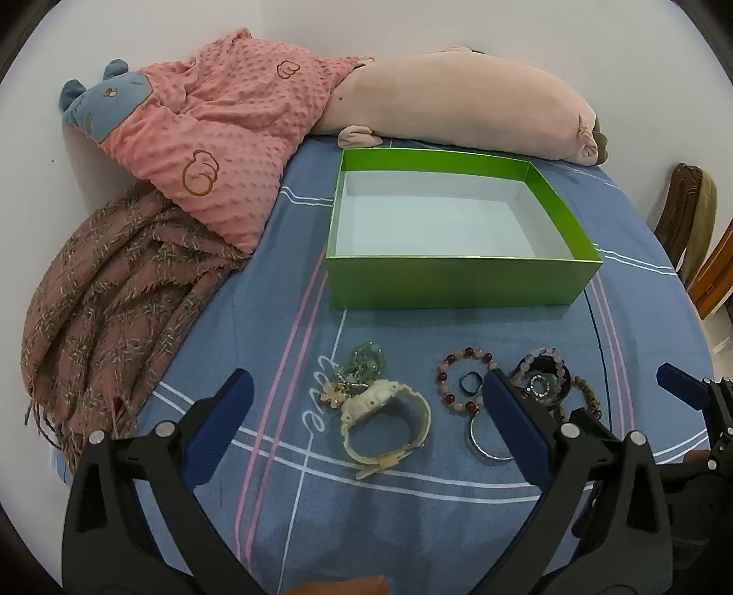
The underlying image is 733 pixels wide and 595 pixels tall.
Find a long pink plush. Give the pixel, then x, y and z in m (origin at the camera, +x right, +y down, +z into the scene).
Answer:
[463, 109], at (0.179, -0.336, 0.419)

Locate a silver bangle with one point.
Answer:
[488, 441]

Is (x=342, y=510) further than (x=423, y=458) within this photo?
No

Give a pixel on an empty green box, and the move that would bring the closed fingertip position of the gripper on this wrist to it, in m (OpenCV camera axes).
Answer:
(463,282), offset (0.084, -0.043, 0.104)

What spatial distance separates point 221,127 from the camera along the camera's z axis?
0.303 metres

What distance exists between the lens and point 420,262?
8.51 inches

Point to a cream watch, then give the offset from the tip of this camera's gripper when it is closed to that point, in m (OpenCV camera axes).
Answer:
(387, 423), offset (0.017, 0.069, 0.074)

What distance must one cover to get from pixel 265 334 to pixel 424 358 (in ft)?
0.492

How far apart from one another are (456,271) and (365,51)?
660 mm

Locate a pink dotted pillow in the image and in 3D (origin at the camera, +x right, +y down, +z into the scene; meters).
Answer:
[220,137], at (-0.193, -0.203, 0.293)

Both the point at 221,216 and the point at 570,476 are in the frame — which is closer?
the point at 570,476

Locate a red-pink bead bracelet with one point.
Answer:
(463, 380)

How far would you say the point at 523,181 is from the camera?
354 mm

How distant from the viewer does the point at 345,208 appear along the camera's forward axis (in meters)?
0.368

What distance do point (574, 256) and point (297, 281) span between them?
316 mm

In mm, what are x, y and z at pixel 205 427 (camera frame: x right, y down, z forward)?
(-49, 42, 69)

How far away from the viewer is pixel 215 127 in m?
0.295

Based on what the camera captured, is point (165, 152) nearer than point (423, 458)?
No

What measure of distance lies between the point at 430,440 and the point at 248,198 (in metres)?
0.313

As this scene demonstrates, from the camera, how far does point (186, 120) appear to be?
0.809 ft

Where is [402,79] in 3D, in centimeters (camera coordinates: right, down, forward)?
(6.8, -41.0, 43.0)

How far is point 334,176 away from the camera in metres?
0.428

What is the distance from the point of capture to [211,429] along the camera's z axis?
0.072 m
